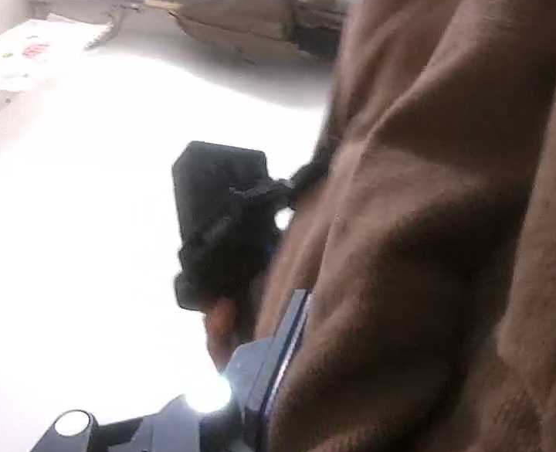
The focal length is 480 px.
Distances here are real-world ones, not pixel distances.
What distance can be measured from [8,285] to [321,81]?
5.897ft

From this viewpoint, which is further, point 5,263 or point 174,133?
point 174,133

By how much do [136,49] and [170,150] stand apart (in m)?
0.877

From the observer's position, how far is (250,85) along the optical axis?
2.318m

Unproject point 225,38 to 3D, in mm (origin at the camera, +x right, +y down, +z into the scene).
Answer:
(-304, -934, 2292)

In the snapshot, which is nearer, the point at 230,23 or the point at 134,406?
the point at 134,406

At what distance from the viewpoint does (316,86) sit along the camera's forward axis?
238.6cm

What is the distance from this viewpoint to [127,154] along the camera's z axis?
1885 mm

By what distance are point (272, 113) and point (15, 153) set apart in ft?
3.924

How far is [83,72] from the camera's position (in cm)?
223.8

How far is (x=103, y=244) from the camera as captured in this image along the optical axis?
5.134 ft

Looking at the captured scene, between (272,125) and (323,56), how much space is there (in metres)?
0.519

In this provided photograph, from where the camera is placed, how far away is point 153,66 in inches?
92.20

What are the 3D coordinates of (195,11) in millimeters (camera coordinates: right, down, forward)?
(-478, -1085, 2295)

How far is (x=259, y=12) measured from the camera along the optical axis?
85.83 inches

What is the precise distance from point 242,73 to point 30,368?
5.736ft

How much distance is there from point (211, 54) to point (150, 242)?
4.210 ft

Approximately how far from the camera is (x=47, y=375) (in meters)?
1.204

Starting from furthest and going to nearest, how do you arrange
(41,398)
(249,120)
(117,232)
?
(249,120) → (117,232) → (41,398)

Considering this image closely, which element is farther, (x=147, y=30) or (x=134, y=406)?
(x=147, y=30)

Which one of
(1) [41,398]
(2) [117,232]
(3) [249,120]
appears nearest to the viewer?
(1) [41,398]

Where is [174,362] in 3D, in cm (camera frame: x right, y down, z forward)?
(-31.3, 38.9, 131.9)

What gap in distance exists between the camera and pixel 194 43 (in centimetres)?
251.5
